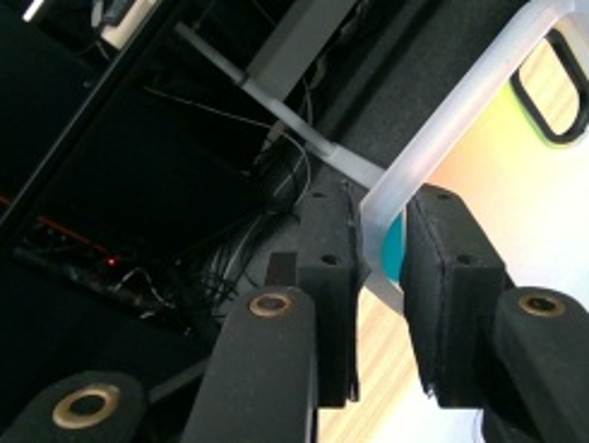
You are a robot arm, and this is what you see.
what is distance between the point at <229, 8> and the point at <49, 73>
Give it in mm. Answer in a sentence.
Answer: From the point at <229, 8> to the point at <49, 73> it is 480 mm.
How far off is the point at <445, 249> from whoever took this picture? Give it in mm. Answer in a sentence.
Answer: In camera coordinates, the point at <445, 249> has a depth of 81 mm.
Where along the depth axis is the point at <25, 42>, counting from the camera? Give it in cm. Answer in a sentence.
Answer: The point at <25, 42> has a depth from the camera of 126.1 cm.
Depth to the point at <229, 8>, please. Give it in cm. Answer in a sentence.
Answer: The point at <229, 8> is at a depth of 142.7 cm.
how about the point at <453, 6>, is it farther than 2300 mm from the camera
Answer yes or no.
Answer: no
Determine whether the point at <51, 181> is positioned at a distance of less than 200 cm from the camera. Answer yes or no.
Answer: yes
